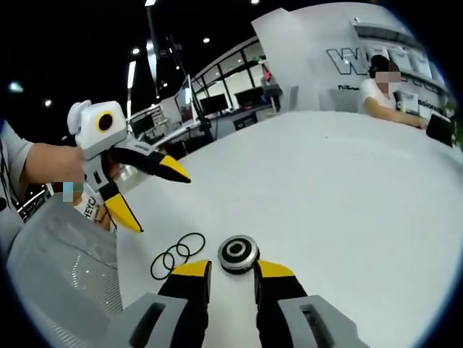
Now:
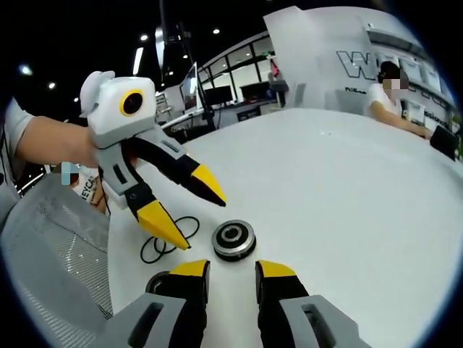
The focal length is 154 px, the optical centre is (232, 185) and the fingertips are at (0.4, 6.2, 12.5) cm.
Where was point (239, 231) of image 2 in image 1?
[243, 246]
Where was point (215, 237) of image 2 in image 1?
[220, 252]
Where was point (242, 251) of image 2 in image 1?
[247, 265]
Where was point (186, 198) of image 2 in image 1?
[190, 213]
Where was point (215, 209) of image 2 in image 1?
[218, 224]
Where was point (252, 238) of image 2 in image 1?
[255, 252]
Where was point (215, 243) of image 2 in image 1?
[221, 258]
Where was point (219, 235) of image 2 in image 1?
[224, 251]
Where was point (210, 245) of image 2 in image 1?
[217, 260]
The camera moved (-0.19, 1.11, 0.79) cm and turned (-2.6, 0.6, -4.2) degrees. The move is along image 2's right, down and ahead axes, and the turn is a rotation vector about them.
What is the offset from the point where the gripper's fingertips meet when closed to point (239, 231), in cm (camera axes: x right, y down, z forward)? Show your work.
Match in image 1: (243, 246)
Lens distortion: small
With the camera's turn undone = (243, 246) rotated by (2.6, -0.6, 4.2) degrees = (237, 239)
Parallax in y = 239 − 231 = 8 px, too small to triangulate
Depth by eye ≈ 14.1 cm
Right of the camera ≈ 0.7 cm
Down from the camera ≈ 4.4 cm
Offset = (right, down, depth) − fingertips = (0.7, 4.4, 14.1) − (0.4, 6.2, 12.5) = (0.3, -1.8, 1.6) cm
If I closed now, would that point be between the fingertips? no
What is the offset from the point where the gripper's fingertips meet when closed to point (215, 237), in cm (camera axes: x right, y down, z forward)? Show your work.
Match in image 1: (220, 252)
Lens distortion: small
With the camera's turn undone = (220, 252) rotated by (2.6, -0.6, 4.2) degrees = (214, 243)
Parallax in y = 243 − 237 = 6 px, too small to triangulate
Depth by eye ≈ 14.5 cm
Right of the camera ≈ -1.7 cm
Down from the camera ≈ 5.2 cm
Offset = (right, down, depth) − fingertips = (-1.7, 5.2, 14.5) − (0.4, 6.2, 12.5) = (-2.1, -1.0, 2.0) cm
If I closed now, would that point be between the fingertips? no
